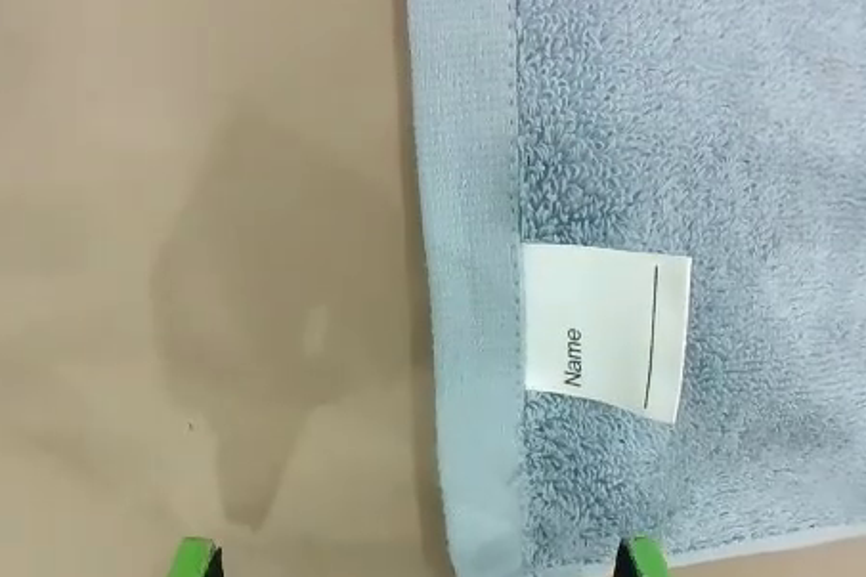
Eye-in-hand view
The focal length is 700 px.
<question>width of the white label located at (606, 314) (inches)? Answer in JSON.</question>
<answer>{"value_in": 1.2}</answer>
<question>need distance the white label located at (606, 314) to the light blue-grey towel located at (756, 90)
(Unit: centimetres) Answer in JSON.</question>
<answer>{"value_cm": 5.5}</answer>
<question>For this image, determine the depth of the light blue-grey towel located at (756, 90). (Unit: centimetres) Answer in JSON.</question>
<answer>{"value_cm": 11.4}</answer>
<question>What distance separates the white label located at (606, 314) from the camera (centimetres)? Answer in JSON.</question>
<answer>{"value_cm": 13.0}</answer>
